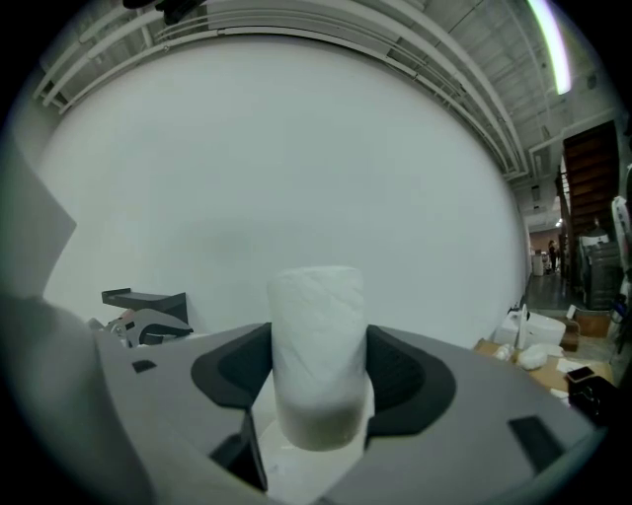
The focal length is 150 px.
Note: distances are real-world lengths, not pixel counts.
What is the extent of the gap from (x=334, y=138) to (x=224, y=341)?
0.464 meters

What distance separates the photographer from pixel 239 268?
271mm

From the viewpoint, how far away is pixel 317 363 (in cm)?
7.3

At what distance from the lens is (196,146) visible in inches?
10.28

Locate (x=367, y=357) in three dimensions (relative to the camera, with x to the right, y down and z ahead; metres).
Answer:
(0.032, 0.068, 0.081)

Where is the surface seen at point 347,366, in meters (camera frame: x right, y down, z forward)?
(0.017, 0.068, 0.075)

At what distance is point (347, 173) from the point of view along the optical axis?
1.152ft

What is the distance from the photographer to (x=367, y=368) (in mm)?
80

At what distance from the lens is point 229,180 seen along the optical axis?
0.914ft

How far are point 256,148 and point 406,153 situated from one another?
0.453 m

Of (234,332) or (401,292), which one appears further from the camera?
(401,292)

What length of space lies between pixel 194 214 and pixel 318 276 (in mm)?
324

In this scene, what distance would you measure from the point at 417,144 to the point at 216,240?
683mm

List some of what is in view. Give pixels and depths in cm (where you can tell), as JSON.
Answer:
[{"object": "wall", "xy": [297, 159], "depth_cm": 32.3}, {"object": "thick new roll", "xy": [318, 326], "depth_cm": 7.8}, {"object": "holder", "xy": [144, 297]}]

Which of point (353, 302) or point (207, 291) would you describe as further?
point (207, 291)

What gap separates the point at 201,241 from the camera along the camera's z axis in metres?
0.255

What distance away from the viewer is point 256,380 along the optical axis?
64 mm

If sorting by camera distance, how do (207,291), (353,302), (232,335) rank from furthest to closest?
(207,291), (353,302), (232,335)
